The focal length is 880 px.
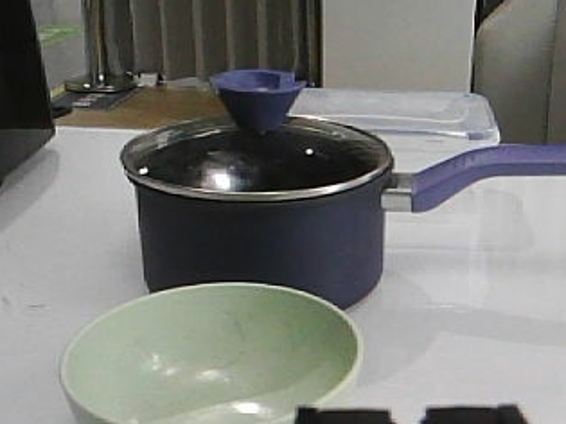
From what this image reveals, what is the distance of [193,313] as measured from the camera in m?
0.478

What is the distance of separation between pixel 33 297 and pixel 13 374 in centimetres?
9.4

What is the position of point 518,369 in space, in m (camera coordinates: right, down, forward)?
(0.136, 0.091, 0.498)

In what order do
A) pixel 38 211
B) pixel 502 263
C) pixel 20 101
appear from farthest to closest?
pixel 20 101 → pixel 38 211 → pixel 502 263

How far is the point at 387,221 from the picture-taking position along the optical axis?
0.713 meters

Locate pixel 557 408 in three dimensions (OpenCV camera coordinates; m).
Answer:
(0.147, 0.106, 0.460)

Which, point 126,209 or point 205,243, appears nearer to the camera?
point 205,243

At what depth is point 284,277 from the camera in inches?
21.04

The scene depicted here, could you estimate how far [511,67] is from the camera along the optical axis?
1.631 meters

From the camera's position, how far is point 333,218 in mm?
529

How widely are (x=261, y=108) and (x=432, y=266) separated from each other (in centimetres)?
17.6

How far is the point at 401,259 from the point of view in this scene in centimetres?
64.3

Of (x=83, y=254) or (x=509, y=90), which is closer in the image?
(x=83, y=254)

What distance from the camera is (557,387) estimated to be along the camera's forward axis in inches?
18.85

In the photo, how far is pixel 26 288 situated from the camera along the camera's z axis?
613 mm

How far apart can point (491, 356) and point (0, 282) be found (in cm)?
33.1

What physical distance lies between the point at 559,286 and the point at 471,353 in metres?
0.116

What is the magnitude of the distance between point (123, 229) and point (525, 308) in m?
0.317

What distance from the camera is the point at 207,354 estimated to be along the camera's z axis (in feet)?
1.582

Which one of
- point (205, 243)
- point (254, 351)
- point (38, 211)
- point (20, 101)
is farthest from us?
point (20, 101)

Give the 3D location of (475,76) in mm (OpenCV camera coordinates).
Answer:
(365, -259, 1660)

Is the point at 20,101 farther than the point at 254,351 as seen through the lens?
Yes

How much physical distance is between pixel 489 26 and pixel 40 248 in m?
1.174
